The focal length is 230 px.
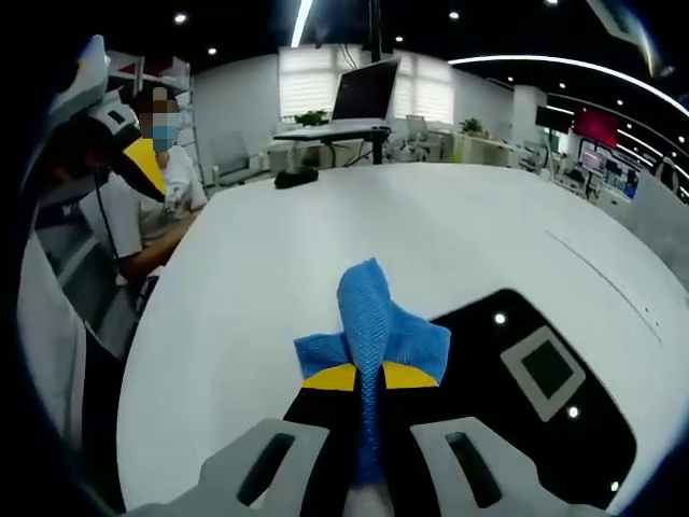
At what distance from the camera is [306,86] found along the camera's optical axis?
328.2 cm

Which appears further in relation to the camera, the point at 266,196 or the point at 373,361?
the point at 266,196

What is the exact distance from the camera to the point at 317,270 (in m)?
0.215

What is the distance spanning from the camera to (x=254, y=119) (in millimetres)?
3301

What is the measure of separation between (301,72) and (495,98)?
473.8 centimetres

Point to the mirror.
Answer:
[474, 372]

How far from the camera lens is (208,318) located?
0.164 meters

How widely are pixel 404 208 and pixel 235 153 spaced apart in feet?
8.911

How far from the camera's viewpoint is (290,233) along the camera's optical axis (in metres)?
0.279

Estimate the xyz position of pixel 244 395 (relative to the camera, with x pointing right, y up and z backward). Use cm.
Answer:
(-7.2, -8.4, -11.3)

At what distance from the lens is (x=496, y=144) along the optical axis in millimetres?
2617

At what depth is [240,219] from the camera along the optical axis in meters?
0.329

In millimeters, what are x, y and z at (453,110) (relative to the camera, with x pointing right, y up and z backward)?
(2170, 3520, -4011)

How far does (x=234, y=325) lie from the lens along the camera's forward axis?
0.159m

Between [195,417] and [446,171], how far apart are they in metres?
0.670

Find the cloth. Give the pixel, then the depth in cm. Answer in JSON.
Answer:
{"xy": [373, 307], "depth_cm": 12.5}

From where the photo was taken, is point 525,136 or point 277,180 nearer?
point 277,180

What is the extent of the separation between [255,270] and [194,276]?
8.4 cm

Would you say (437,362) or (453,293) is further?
(453,293)
